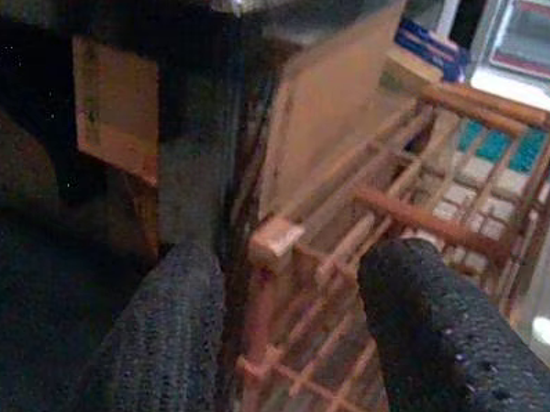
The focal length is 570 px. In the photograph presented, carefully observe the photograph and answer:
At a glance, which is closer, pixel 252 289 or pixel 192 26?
pixel 192 26

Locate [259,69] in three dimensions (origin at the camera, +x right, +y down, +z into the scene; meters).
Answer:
(-0.013, -0.114, 0.477)

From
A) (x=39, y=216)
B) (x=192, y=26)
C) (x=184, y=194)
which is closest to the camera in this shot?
(x=192, y=26)

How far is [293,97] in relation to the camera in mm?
620

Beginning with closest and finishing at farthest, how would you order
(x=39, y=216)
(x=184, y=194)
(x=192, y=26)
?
(x=192, y=26) < (x=184, y=194) < (x=39, y=216)

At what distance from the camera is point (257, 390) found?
26.71 inches

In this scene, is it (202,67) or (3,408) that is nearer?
(202,67)

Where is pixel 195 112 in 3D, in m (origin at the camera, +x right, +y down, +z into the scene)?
(-0.068, -0.080, 0.483)

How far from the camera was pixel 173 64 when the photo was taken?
46.6 cm

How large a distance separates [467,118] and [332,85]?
259 millimetres

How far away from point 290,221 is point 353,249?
7.0 centimetres

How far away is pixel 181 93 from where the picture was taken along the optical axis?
479mm

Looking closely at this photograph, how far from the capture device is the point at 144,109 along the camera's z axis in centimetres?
64.2

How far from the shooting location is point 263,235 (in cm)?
55.9

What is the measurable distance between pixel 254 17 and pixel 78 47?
0.973 ft

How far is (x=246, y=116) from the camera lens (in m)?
0.495

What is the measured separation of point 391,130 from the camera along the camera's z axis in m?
0.813

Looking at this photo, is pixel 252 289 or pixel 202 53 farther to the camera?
pixel 252 289

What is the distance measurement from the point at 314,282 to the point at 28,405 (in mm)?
362

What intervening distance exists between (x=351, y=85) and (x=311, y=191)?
26.2 centimetres

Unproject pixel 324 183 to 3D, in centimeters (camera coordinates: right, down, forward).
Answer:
(5.6, -2.6, 65.3)

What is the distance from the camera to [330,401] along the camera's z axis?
0.643 meters

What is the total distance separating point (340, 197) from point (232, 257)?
0.462ft
